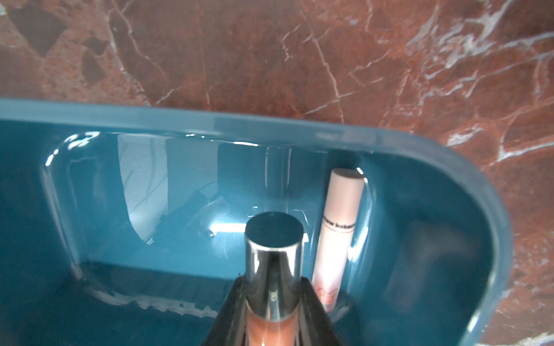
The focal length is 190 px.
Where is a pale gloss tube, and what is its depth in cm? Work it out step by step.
Position in the image: (347, 183)
Edge pixels: (319, 236), (350, 243)
Size in the image = √((350 − 319)² + (243 − 236)²) = 32 px
Real size ≈ 1.8 cm
Depth = focal length × real size ÷ size in the image = 190 × 1.8 ÷ 32 = 10.7 cm
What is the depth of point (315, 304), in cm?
7.1
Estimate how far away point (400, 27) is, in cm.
9.9
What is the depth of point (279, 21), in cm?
10.2
